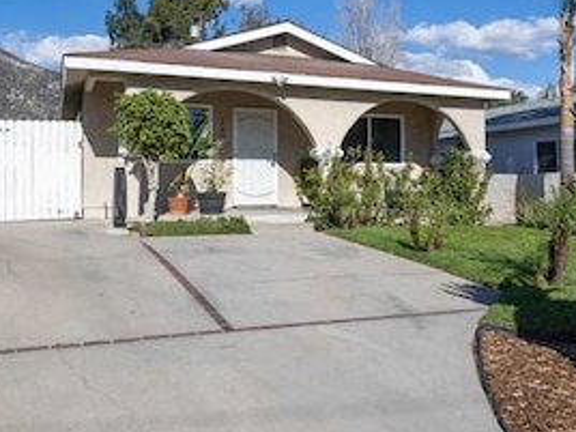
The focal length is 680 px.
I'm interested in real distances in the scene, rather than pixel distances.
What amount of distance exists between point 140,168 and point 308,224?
3.72 m

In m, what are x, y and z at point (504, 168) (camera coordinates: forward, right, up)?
(22.12, 7.24, 1.63)

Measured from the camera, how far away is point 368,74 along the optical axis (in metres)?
15.7

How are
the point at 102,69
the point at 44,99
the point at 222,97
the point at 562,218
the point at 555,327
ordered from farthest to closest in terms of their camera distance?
the point at 44,99
the point at 222,97
the point at 102,69
the point at 562,218
the point at 555,327

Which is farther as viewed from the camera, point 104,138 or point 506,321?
point 104,138

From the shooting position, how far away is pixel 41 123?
14972 mm

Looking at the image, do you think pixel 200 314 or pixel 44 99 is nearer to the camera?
pixel 200 314

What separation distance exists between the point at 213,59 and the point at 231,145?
6.52 ft

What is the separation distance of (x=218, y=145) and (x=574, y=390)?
10739mm

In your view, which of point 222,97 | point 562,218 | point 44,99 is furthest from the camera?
point 44,99

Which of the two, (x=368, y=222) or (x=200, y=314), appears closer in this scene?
(x=200, y=314)

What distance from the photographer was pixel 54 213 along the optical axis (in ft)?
49.2

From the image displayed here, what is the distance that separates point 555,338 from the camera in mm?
5775

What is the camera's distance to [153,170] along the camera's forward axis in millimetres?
12679

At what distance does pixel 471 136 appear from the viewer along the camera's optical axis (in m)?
16.0

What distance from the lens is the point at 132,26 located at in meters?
39.0

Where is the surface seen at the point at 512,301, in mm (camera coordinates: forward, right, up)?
(6952, 2327, -865)

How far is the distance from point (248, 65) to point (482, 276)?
326 inches

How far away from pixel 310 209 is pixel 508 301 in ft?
25.6

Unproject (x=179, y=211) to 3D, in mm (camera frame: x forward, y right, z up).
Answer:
(13291, -2071, 133)

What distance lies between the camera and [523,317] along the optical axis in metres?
6.27

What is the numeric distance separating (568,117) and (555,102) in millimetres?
7390

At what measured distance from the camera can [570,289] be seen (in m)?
7.60
